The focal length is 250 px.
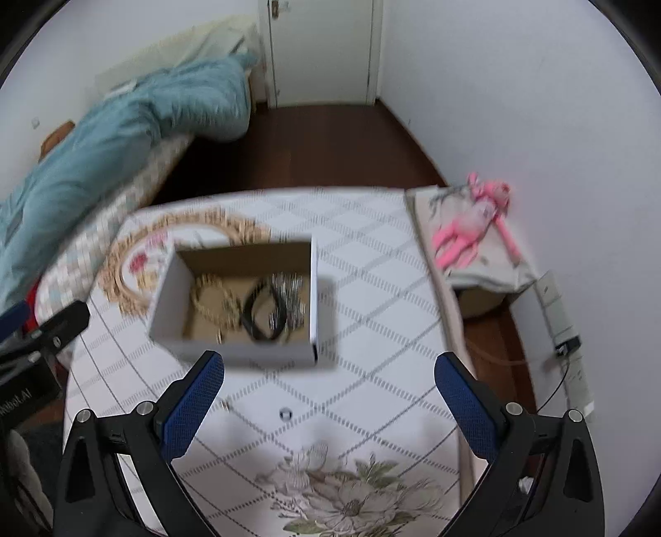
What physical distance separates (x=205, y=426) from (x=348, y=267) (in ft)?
0.869

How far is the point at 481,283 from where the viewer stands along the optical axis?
573 millimetres

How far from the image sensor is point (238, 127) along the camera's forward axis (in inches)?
41.37

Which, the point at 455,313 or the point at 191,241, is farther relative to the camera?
the point at 191,241

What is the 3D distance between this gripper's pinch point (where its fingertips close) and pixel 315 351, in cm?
11.0

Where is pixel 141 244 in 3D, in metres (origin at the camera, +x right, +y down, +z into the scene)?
(-0.335, -0.063, 0.368)

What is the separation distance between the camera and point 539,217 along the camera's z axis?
50.6cm

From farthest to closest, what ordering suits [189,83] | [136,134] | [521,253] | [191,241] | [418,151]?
[418,151]
[189,83]
[521,253]
[136,134]
[191,241]

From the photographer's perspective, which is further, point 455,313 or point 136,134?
point 136,134

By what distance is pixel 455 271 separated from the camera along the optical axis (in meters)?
0.568

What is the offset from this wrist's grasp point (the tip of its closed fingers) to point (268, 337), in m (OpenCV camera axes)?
(-0.064, 0.025, 0.134)

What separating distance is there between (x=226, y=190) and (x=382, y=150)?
2.906 ft

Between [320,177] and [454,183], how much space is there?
2.042 ft

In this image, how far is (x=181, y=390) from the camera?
0.071 m

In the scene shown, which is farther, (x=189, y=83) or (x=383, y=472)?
(x=189, y=83)

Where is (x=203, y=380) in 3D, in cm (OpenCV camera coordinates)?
(-4.7, 3.8, 8.3)

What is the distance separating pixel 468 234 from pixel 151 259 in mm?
793

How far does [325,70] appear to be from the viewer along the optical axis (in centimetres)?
153.7

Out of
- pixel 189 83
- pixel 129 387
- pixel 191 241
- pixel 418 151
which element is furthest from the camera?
pixel 418 151

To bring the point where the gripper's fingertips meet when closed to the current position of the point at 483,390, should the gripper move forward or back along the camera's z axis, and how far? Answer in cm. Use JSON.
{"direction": "back", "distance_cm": 5.9}

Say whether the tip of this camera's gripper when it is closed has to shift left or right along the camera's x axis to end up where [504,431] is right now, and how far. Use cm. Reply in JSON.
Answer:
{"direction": "right", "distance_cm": 5.2}

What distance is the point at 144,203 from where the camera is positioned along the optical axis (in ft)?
1.694

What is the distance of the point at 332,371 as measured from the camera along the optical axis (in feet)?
0.863

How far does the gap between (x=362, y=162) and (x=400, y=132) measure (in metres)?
0.505

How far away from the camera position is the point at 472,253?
25.95 inches

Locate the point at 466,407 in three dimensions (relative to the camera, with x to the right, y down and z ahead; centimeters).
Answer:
(4.9, 4.5, 7.3)

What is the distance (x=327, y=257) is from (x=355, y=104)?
6.847ft
